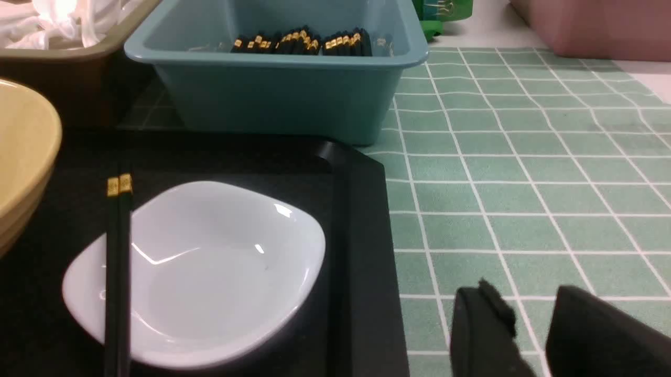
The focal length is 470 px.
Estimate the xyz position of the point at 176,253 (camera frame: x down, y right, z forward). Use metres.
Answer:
(0.035, -0.105, 0.299)

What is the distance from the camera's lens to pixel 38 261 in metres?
0.30

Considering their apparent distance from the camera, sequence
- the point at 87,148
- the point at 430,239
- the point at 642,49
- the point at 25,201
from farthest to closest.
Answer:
1. the point at 642,49
2. the point at 87,148
3. the point at 430,239
4. the point at 25,201

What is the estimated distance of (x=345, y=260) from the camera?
276mm

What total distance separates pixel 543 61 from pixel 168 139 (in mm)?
410

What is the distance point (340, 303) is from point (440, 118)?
0.788 feet

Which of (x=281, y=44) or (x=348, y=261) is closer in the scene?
(x=348, y=261)

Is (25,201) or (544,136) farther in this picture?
(544,136)

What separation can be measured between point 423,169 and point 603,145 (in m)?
0.16

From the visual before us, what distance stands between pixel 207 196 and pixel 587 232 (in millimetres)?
254

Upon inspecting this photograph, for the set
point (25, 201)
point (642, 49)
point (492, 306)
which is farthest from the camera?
point (642, 49)

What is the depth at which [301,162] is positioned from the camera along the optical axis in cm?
38.6

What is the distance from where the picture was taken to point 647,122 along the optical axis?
17.01 inches

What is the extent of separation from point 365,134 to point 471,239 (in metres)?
0.13

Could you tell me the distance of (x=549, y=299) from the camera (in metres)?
0.28

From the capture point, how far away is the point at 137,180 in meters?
0.36

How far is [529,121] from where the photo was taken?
0.43m

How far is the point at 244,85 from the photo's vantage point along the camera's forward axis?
363 millimetres

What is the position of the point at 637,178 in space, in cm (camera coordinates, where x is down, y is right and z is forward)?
(-1.5, 22.5, 36.8)

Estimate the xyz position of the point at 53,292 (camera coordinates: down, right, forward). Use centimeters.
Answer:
(5.6, -17.1, 28.0)

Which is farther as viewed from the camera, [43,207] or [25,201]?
[43,207]

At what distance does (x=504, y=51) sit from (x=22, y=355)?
0.54 meters

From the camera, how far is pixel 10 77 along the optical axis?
14.56 inches
